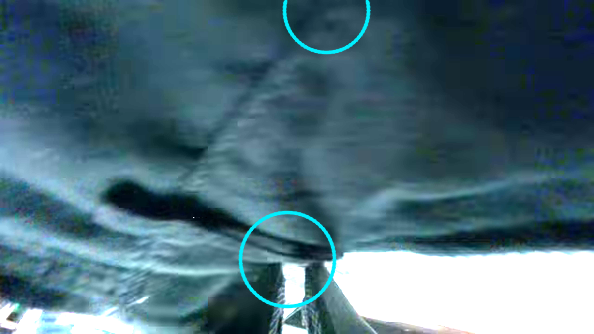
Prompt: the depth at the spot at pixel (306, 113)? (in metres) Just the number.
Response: 0.072

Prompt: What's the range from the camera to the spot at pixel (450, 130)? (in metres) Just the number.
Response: 0.069

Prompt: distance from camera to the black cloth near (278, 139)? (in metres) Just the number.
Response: 0.079

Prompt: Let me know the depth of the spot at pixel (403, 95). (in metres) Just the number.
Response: 0.064

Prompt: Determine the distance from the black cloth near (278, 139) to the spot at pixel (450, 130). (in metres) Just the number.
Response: 0.041

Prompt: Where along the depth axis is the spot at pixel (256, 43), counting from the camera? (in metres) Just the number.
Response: 0.060

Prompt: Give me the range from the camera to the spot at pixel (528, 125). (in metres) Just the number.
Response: 0.064

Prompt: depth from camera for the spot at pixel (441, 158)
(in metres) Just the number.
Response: 0.075

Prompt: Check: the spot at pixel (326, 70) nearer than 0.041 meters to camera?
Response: No.

